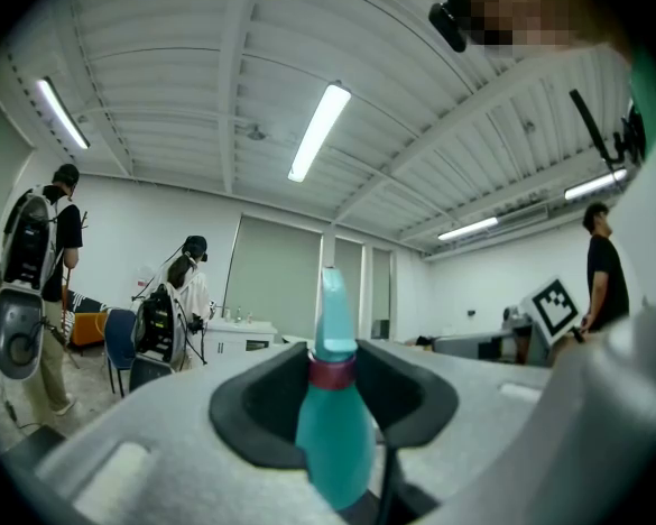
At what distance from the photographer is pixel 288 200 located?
284.7 centimetres

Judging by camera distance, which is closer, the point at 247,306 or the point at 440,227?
the point at 247,306

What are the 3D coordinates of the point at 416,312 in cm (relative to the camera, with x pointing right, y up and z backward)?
(223.6, -127.1, -394.0)

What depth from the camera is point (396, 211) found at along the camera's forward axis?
10.067ft

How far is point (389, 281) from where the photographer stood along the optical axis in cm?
390.4

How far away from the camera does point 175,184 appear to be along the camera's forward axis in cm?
203.1

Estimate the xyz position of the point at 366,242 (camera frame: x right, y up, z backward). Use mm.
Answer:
(859, 441, -3740)

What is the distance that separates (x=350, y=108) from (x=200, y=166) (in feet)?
7.568

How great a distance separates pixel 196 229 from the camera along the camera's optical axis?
227.1 cm

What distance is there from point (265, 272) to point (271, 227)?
82.6 cm

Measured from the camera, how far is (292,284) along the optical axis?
2.881m

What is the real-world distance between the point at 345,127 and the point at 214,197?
238.1cm

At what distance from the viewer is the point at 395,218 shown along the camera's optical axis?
3.314 metres

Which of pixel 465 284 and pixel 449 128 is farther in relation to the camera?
pixel 465 284

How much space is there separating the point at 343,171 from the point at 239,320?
2.597 m

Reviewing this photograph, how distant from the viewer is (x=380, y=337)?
347.5cm

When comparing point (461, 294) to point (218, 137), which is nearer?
point (218, 137)
